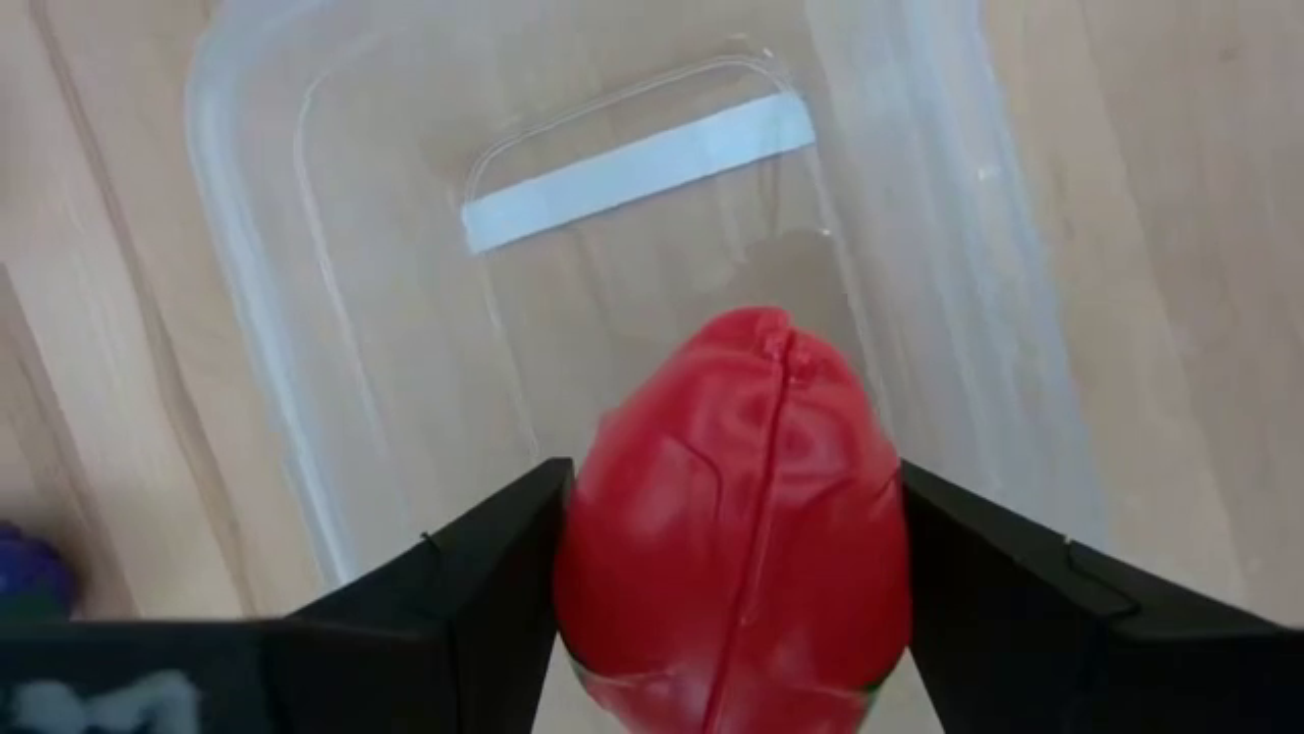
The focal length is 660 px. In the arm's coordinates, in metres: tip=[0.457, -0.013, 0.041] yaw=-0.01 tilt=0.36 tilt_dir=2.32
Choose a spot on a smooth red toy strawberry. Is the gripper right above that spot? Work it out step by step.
Smooth red toy strawberry: at (736, 520)
Going straight down, the gripper lands at: (718, 482)
Offset right in the image: about 0.007 m
Offset up in the image: about 0.005 m (measured parallel to the ground, though from here the point appears below the landing spot)
Image right, in the arm's axes = (cos(yaw), sin(yaw)) = (cos(-0.01), sin(-0.01)) = (1.000, -0.010)
Image up, in the arm's axes = (-sin(yaw), cos(yaw)) = (0.010, 1.000)
Move = offset right * image right + offset up * image up = 0.007 * (1.000, -0.010) + 0.005 * (0.010, 1.000) = (0.007, 0.005) m
New position = tip + move = (0.457, -0.013) + (0.007, 0.005) = (0.464, -0.008) m
Distance to move = sqrt(0.007^2 + 0.005^2) = 0.009 m
Lined up (within 0.02 m)? 0.009 < 0.02, so yes
